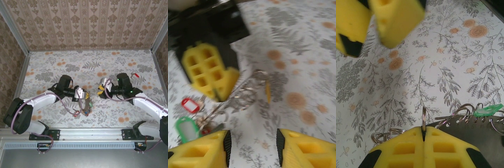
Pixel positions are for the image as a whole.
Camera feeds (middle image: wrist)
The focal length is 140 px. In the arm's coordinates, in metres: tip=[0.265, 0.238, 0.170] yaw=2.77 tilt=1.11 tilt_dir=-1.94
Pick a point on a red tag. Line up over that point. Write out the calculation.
Red tag: at (190, 105)
Where the gripper would land: (255, 167)
Gap right in the picture ≈ -0.132 m
Gap up in the picture ≈ 0.114 m
Picture right, in the arm's axes = (cos(yaw), sin(yaw)) = (cos(2.77), sin(2.77)) = (-0.932, 0.363)
Picture up, in the arm's axes = (-sin(yaw), cos(yaw)) = (-0.363, -0.932)
Move = gap right × picture right + gap up × picture up = -0.132 × (-0.932, 0.363) + 0.114 × (-0.363, -0.932) = (0.082, -0.154) m
New position = tip + move = (0.265, 0.238) + (0.082, -0.154) = (0.347, 0.084) m
Length of the move = √(0.082² + (-0.154)²) = 0.174 m
Lined up already (within 0.02 m)? 0.174 ≥ 0.02, so no
